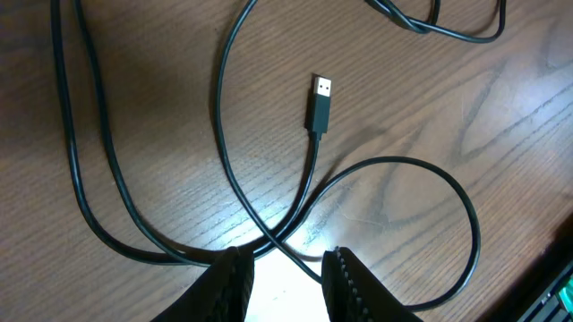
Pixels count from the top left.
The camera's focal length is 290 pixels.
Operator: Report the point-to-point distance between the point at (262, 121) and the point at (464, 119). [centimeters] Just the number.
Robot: 19
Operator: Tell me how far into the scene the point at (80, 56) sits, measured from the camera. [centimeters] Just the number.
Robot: 17
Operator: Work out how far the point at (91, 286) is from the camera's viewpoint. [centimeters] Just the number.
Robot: 18
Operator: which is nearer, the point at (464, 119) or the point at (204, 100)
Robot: point at (204, 100)
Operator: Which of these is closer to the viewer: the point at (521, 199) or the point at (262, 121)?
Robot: point at (262, 121)
